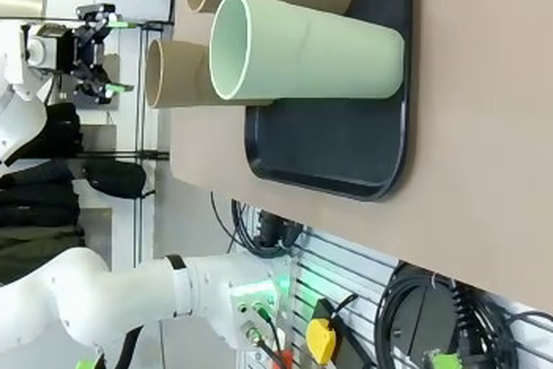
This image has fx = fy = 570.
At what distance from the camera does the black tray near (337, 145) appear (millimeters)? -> approx. 594 mm
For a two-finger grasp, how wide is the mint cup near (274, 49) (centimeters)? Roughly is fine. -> approx. 7 cm
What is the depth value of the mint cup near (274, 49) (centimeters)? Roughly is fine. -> approx. 42 cm
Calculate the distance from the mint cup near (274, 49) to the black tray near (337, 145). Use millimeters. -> approx. 197 mm
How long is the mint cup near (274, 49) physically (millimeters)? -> approx. 171 mm
